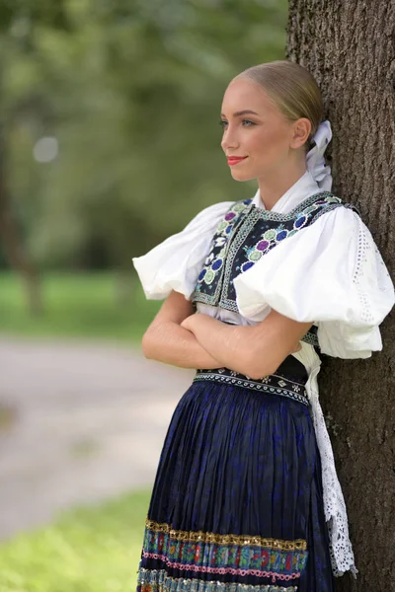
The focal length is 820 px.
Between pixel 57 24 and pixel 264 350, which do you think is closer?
pixel 264 350

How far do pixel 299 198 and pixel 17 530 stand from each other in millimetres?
3480

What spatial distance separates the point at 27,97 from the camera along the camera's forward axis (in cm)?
1688

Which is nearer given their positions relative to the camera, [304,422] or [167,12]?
[304,422]

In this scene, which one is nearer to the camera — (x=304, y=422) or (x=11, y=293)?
(x=304, y=422)

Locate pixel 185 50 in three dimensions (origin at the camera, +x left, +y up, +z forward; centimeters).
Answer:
(10, 196, 655)

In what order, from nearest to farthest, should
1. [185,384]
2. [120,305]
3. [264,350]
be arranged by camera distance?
1. [264,350]
2. [185,384]
3. [120,305]

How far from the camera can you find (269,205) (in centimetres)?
216

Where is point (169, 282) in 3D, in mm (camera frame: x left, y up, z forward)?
(75, 36, 2188)

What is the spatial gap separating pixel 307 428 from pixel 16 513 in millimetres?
3634

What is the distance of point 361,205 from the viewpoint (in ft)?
7.16

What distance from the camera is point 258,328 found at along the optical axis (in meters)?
1.89

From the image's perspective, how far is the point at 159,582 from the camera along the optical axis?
6.89 ft

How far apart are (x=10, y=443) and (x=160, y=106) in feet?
23.9

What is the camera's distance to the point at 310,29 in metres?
2.34

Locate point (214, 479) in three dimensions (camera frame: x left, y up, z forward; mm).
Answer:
(-42, -450, 2010)

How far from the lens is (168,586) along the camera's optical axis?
2.04 metres

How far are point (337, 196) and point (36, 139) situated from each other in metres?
19.0

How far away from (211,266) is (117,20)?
4.71 metres

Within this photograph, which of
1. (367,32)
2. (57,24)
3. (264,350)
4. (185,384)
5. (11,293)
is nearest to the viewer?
(264,350)

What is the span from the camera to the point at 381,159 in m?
2.17

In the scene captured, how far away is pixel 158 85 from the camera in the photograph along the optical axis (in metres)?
12.6

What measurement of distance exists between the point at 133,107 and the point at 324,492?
1184 cm
